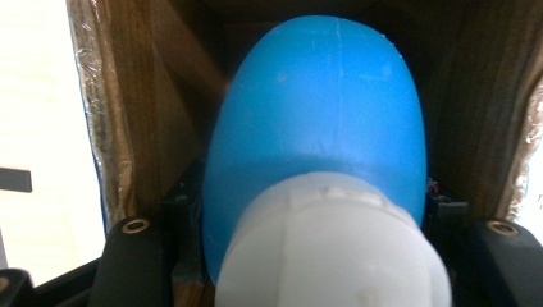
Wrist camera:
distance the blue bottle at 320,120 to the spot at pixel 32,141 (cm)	27.2
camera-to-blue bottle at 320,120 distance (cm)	6.6
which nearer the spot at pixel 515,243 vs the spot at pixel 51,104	spot at pixel 515,243
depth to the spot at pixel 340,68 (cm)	6.9
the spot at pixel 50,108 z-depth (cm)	22.7
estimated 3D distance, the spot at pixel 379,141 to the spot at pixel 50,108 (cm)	26.4
